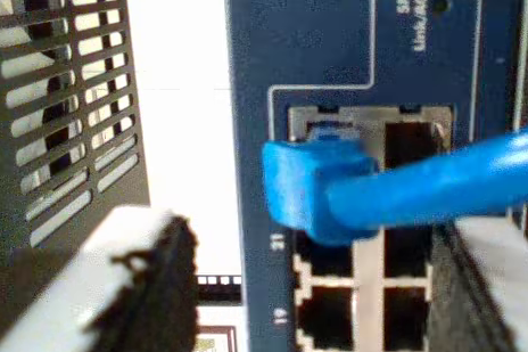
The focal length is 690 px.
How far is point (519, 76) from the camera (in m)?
0.10
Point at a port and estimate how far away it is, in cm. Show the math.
Pixel: (405, 303)
Opposite edges: (405, 288), (407, 350)
Apparent span = √((407 − 405)² + (350 − 288)²) = 62 px
True span ≈ 1.1 cm
Distance from the camera = focal length × true span ÷ apparent span = 690 × 1.1 ÷ 62 = 12.2 cm
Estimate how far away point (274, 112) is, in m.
0.11
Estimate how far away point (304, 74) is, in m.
0.11
